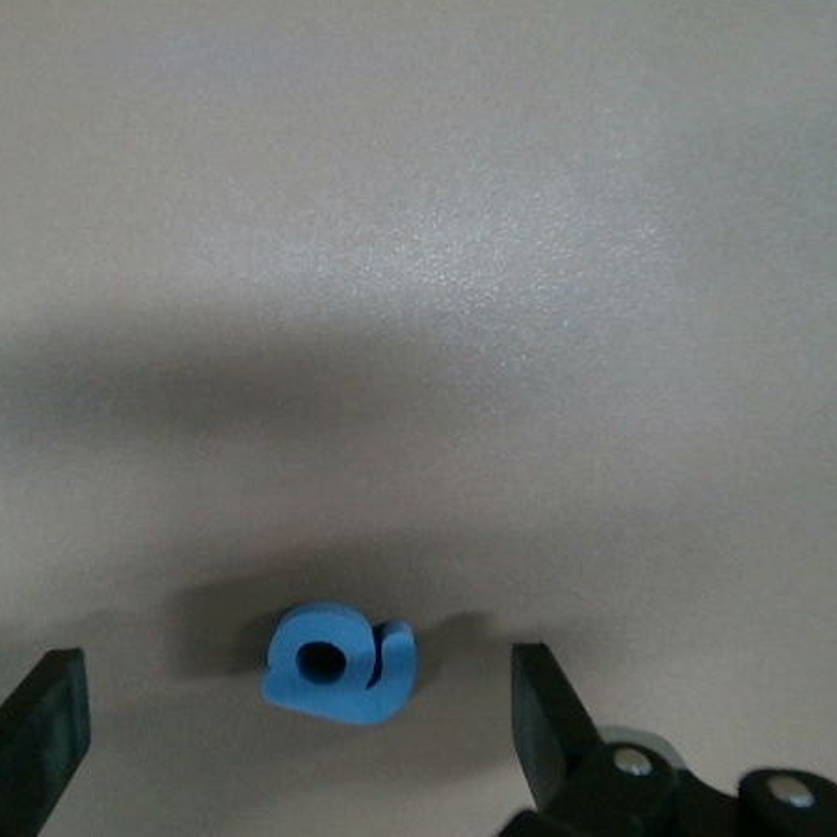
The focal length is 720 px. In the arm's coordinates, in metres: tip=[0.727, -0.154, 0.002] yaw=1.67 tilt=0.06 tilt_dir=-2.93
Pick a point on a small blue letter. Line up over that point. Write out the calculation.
Small blue letter: pixel (339, 666)
Spot straight below the gripper: (301, 655)
Offset right in the image ≈ 0.009 m
Offset up in the image ≈ -0.004 m
Image right, in the arm's axes = (cos(yaw), sin(yaw)) = (cos(1.67), sin(1.67)) = (-0.099, 0.995)
Image up, in the arm's axes = (-sin(yaw), cos(yaw)) = (-0.995, -0.099)
Move = offset right * image right + offset up * image up = 0.009 * (-0.099, 0.995) + (-0.004) * (-0.995, -0.099) = (0.003, 0.009) m
New position = tip + move = (0.727, -0.154) + (0.003, 0.009) = (0.730, -0.145) m
Distance to move = sqrt(0.003^2 + 0.009^2) = 0.009 m
Lined up already (within 0.02 m)? 0.009 < 0.02, so yes
